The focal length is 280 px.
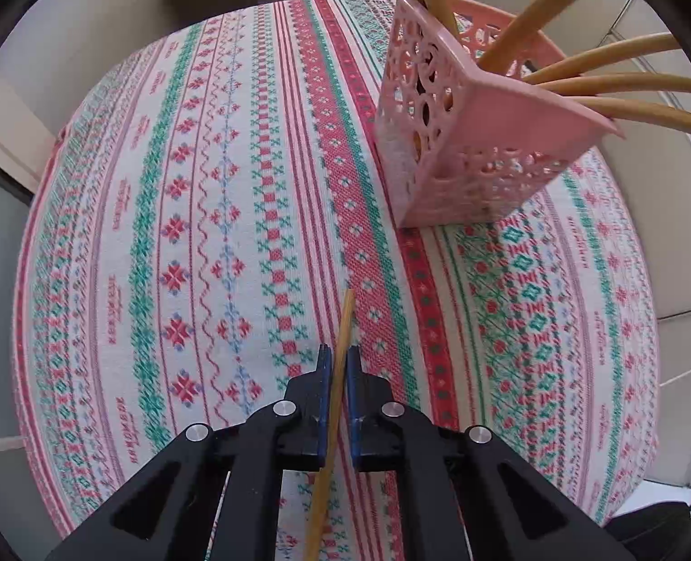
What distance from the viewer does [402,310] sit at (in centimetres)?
13.1

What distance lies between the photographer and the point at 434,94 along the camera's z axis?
0.219 feet

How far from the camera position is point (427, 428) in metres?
0.068

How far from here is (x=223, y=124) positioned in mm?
154

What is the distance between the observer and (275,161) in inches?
5.80

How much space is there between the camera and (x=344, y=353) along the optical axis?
12.4 centimetres

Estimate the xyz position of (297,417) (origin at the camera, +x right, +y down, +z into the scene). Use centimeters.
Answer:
(-1.4, 3.9, 7.2)

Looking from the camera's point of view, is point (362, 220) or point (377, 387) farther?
point (362, 220)

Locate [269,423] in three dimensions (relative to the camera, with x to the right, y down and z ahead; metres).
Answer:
(-0.021, 0.039, 0.068)

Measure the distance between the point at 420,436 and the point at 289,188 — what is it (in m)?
0.131

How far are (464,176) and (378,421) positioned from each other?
8.9 centimetres

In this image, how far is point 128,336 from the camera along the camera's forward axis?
0.118 m

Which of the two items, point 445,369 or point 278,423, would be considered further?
point 445,369

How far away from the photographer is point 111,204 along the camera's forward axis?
0.447ft

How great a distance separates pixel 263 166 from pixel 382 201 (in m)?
0.071

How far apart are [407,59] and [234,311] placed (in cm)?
13.3
